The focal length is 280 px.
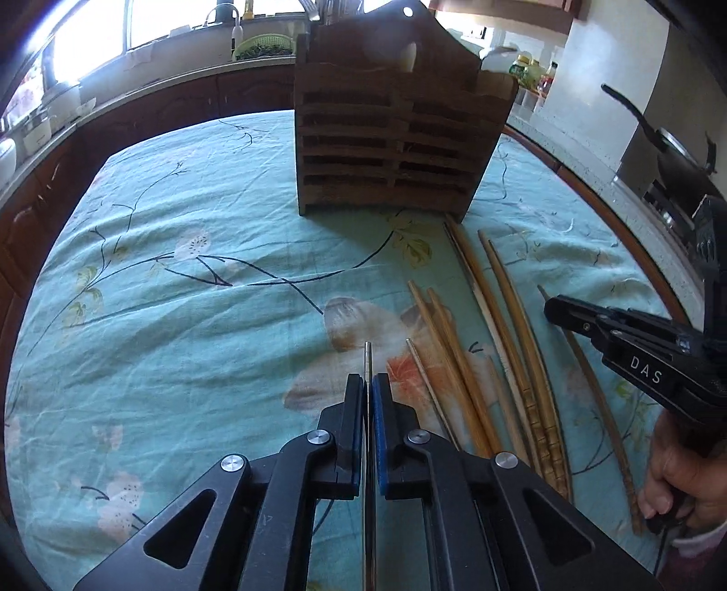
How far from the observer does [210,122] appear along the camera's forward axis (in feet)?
1.13

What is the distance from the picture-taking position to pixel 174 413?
11.9 centimetres

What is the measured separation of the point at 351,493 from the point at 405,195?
0.21m

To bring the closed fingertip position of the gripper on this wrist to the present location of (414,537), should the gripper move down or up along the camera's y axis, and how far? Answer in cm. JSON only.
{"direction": "down", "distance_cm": 7.2}

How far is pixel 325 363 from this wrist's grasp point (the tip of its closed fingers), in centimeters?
3.0

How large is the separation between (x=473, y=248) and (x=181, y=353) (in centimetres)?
22.7

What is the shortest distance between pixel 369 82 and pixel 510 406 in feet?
0.70

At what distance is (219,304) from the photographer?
16.0cm

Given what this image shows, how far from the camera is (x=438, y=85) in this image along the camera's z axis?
0.14 metres

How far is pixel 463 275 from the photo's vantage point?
203mm

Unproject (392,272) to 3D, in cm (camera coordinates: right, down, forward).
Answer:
(1.9, -2.7, 19.3)

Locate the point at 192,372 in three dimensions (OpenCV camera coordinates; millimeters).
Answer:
(-95, 32, 133)

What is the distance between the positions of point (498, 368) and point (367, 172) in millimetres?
165

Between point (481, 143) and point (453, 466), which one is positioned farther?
point (481, 143)

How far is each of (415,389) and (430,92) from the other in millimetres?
184

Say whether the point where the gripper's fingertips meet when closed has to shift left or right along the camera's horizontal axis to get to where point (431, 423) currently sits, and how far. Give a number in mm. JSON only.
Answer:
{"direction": "right", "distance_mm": 35}

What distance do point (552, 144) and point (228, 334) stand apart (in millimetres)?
638

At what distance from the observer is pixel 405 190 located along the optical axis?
8.38 inches

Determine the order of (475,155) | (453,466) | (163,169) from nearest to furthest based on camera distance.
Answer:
(453,466) < (475,155) < (163,169)

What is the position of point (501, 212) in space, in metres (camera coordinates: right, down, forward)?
(0.146, -0.107, 0.268)

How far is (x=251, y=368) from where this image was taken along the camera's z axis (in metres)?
0.14

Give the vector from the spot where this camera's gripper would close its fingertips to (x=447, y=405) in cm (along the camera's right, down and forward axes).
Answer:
(4.5, 1.6, 1.5)

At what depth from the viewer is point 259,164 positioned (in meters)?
0.26

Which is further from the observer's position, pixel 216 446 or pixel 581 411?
pixel 581 411

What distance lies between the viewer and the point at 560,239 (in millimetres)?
251

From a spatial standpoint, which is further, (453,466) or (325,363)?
(325,363)

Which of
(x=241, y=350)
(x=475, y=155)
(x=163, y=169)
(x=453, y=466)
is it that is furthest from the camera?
(x=163, y=169)
